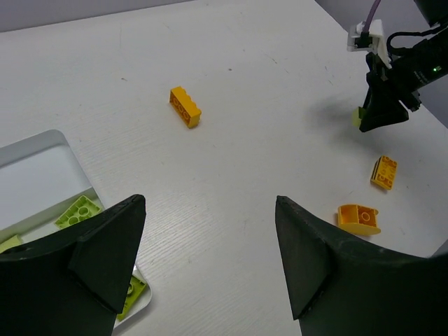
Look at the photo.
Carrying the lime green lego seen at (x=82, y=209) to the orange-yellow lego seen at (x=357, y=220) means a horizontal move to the right in the frame.
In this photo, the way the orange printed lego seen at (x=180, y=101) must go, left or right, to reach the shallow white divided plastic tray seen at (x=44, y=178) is left.
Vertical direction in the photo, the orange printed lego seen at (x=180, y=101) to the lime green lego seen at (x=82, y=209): down.
